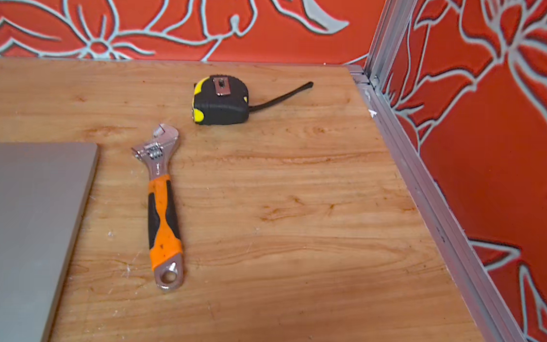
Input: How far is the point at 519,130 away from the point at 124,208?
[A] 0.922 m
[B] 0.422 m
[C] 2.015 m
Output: B
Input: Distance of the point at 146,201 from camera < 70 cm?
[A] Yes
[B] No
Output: A
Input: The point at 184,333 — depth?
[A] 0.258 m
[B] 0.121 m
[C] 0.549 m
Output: A
